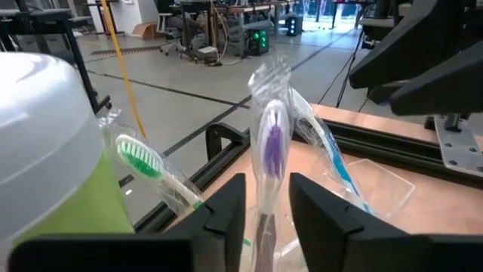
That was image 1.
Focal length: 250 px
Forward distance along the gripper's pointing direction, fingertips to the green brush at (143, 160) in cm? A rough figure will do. 2 centimeters
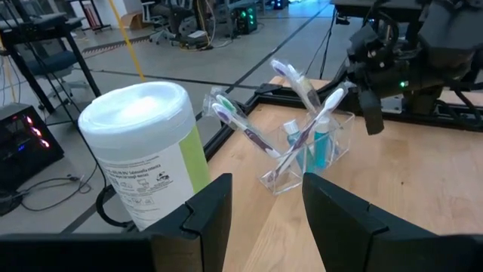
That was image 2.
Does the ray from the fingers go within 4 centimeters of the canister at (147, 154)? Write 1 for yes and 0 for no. 0
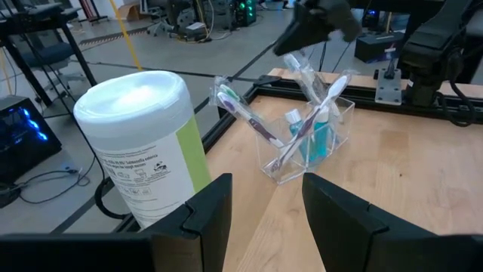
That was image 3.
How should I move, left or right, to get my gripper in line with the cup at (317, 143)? Right
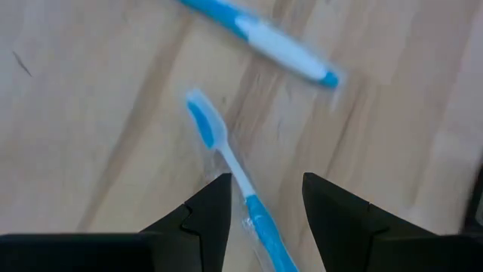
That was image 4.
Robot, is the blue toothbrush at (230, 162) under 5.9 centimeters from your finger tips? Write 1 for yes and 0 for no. 1
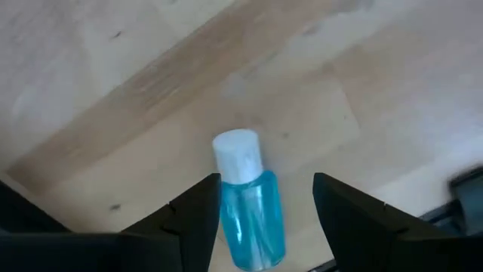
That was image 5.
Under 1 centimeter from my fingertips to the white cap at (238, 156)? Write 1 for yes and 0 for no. 0
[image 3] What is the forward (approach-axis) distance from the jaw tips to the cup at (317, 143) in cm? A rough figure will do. 29 centimeters
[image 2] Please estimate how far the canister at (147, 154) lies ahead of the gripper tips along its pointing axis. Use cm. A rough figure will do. 10 centimeters
